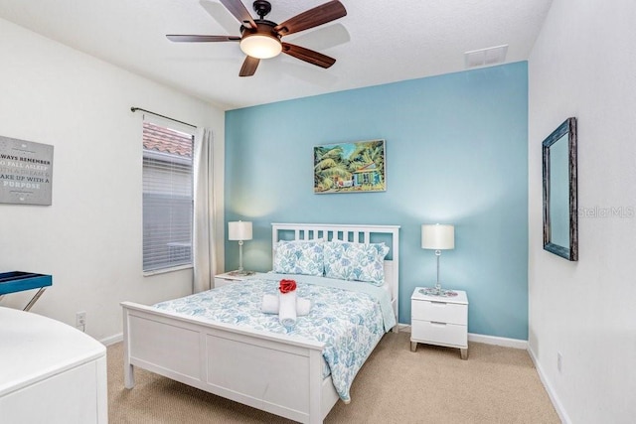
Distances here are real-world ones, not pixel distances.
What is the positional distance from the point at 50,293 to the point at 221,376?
1839mm

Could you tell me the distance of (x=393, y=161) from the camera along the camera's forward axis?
366 cm

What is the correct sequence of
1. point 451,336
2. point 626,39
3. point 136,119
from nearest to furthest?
point 626,39 → point 451,336 → point 136,119

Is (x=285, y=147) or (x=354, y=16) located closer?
(x=354, y=16)

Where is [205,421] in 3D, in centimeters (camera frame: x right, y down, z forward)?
(-70, 131, 205)

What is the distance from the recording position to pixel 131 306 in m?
2.41

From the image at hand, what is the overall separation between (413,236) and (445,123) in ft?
4.05

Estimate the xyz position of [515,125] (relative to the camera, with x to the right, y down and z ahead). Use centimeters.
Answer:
(190, -83, 317)

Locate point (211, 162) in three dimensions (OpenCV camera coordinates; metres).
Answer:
(-1.40, -0.65, 4.30)

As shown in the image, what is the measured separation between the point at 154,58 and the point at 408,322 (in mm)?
3681

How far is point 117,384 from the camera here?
8.11 feet

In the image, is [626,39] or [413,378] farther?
[413,378]

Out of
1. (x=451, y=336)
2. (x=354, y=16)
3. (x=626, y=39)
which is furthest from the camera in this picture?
(x=451, y=336)

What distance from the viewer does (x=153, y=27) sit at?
2590 millimetres

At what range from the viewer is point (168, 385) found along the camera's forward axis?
97.4 inches

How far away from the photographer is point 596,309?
158 centimetres

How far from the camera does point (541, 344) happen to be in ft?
8.56

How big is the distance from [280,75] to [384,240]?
6.90ft

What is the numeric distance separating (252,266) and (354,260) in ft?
5.53

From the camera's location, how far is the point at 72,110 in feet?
9.61

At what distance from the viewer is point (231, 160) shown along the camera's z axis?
466cm

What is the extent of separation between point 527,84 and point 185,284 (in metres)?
4.29

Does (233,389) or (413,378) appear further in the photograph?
(413,378)
